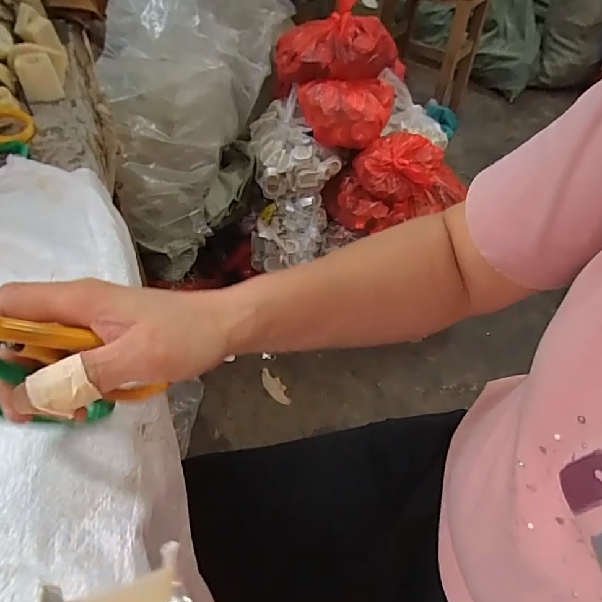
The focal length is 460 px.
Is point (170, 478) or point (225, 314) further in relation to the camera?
point (170, 478)

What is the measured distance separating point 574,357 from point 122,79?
0.951m

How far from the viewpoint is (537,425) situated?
235 millimetres

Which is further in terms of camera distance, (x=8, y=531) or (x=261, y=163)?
(x=261, y=163)

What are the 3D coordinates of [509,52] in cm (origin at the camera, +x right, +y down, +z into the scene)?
(107.9, -128.8, 239.7)

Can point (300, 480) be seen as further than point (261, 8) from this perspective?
No

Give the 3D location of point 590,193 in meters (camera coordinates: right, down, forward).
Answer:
(0.146, -0.054, 0.234)

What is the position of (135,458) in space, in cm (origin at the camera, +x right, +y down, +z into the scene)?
(-10.5, 10.0, 29.2)

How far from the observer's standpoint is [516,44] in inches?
94.54

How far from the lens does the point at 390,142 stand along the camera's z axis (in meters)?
1.088

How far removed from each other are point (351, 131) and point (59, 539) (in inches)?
38.64

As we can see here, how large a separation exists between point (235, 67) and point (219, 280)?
1.648ft

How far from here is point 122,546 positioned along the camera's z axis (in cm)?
25.6

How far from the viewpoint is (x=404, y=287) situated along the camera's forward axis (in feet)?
0.999

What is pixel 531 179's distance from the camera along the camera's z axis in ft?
0.874

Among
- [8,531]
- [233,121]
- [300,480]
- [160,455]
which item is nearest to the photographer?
[8,531]

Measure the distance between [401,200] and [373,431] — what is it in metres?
0.719

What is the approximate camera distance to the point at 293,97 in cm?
110.6

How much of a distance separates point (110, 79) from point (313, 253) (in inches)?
22.48

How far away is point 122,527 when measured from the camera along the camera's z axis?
26.5 cm

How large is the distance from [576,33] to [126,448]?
2.785m

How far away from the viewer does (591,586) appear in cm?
20.9

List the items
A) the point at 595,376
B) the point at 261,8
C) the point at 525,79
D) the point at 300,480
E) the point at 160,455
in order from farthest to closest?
the point at 525,79, the point at 261,8, the point at 300,480, the point at 160,455, the point at 595,376
